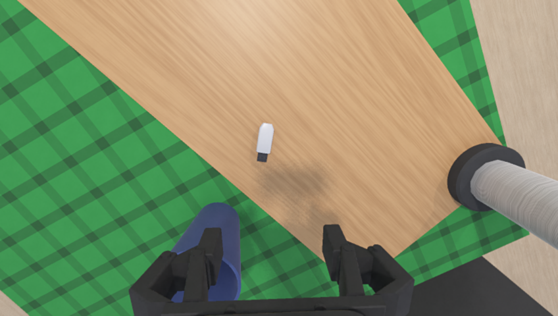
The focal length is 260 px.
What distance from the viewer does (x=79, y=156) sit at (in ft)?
1.034

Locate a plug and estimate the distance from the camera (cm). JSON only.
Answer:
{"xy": [264, 141], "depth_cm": 31.2}

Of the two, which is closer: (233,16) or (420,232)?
(233,16)

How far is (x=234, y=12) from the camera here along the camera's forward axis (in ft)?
0.907

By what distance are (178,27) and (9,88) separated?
0.658 feet

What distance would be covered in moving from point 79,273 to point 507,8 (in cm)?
173.6

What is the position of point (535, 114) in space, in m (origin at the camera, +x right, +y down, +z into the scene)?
(1.301, -0.218, 1.326)

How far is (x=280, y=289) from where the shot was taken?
392 mm

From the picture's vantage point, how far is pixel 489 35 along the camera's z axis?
3.931 ft

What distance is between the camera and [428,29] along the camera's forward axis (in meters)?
0.292

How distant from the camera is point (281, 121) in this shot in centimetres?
31.4

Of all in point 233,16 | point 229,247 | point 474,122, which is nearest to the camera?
point 229,247

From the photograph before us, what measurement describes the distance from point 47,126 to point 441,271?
563 millimetres

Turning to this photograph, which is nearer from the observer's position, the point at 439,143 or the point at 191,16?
the point at 191,16

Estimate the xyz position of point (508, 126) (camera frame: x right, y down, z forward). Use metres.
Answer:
(1.171, -0.163, 1.336)

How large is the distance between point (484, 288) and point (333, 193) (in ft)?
1.497

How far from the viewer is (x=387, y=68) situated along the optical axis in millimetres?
302

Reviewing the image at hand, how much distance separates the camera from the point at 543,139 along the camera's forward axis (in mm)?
1368
